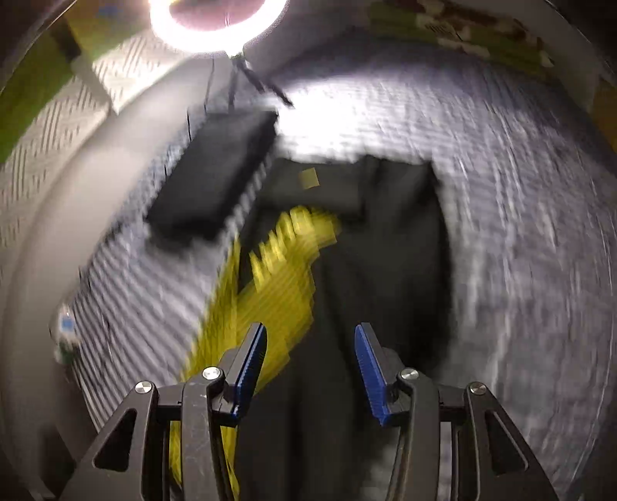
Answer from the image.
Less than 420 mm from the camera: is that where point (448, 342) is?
Yes.
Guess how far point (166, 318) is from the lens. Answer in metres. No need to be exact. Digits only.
0.26
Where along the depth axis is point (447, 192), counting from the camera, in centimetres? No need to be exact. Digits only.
25
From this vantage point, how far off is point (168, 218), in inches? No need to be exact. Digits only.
12
